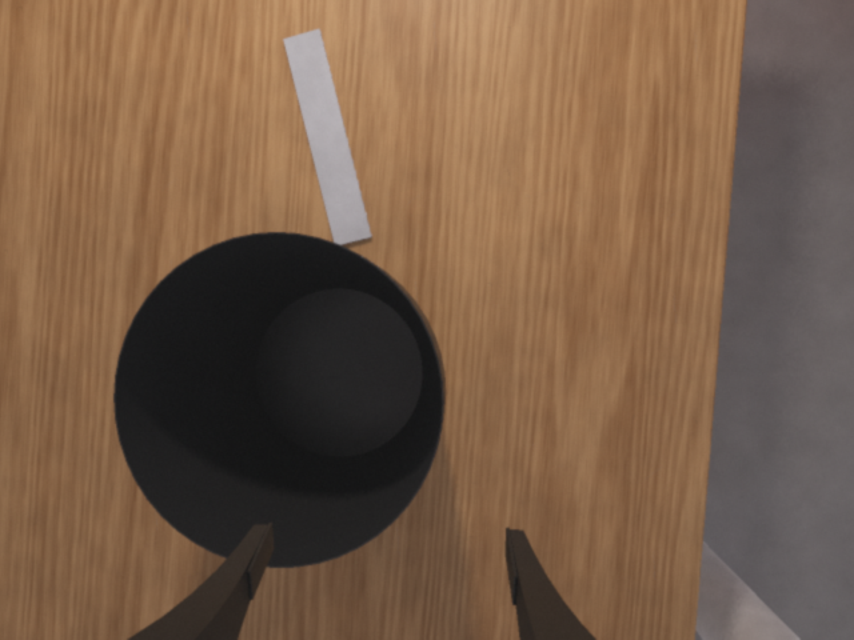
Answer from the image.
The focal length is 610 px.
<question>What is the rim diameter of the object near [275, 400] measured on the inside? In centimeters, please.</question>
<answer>20</answer>
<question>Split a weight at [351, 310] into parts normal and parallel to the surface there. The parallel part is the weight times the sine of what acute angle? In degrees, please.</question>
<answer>0</answer>
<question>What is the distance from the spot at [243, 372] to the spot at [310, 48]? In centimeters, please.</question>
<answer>29</answer>
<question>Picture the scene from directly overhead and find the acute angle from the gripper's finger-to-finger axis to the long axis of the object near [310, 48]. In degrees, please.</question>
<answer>75</answer>
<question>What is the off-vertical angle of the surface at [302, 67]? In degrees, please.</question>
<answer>90</answer>
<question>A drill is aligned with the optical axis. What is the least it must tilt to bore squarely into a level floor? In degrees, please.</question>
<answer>5</answer>
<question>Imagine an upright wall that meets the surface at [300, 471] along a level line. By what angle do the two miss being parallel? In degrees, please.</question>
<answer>16</answer>
